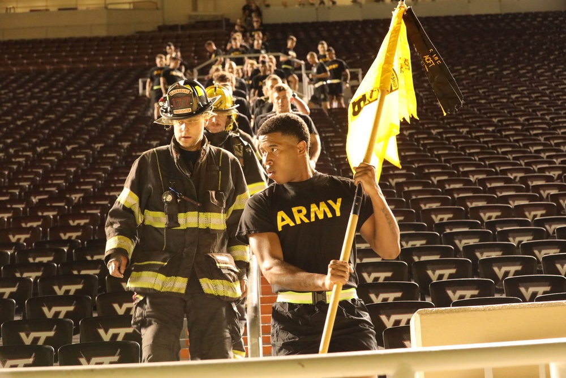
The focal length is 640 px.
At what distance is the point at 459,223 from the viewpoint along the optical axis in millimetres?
7543

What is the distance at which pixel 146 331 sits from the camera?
331cm

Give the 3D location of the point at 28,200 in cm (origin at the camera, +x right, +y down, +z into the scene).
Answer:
(-396, 18, 988)

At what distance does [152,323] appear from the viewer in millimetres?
3318

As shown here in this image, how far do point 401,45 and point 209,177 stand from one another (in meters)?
1.41

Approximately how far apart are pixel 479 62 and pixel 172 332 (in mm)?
20442

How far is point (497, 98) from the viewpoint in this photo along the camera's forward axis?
56.4ft

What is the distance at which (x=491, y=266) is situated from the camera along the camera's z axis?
604 cm

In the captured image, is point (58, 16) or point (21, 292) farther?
point (58, 16)

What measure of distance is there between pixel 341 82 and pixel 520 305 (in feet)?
46.5

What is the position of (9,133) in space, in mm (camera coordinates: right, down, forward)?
(-6299, -1277, 14617)

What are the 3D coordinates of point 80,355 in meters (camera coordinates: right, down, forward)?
(-1.35, 1.10, 4.22)

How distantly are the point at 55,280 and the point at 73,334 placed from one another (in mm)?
786

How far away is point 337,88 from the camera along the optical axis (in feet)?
52.3

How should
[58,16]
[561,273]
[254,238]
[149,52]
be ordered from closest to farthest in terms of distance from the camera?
[254,238] < [561,273] < [149,52] < [58,16]

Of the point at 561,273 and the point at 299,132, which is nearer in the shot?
the point at 299,132

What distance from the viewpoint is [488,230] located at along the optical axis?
7117 millimetres

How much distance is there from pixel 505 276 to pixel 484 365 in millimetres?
4729

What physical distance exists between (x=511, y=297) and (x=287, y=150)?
264 centimetres

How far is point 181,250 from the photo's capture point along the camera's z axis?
3457 millimetres

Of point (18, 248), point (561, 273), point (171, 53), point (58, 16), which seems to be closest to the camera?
point (561, 273)

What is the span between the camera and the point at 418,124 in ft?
48.7

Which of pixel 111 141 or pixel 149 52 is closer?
pixel 111 141
